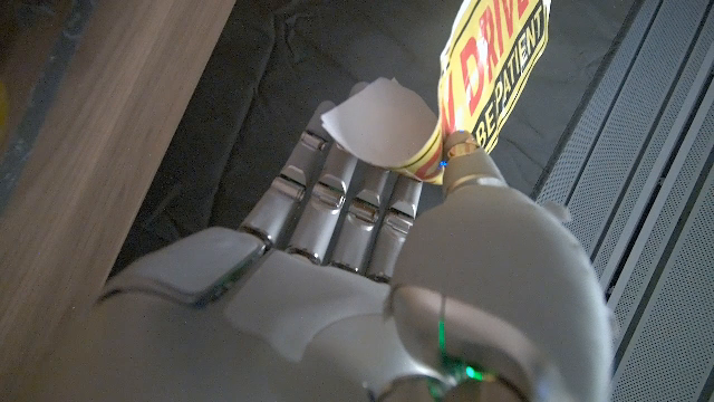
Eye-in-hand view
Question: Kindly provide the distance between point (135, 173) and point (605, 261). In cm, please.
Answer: Approximately 155.9 cm

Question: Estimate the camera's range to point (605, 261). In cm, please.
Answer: Approximately 106.6 cm

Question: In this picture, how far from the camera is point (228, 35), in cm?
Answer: Approximately 41.1 cm

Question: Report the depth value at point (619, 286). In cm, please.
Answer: Approximately 101.0 cm

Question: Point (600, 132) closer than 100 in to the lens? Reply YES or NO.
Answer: YES

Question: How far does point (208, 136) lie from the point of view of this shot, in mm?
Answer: Approximately 431 mm

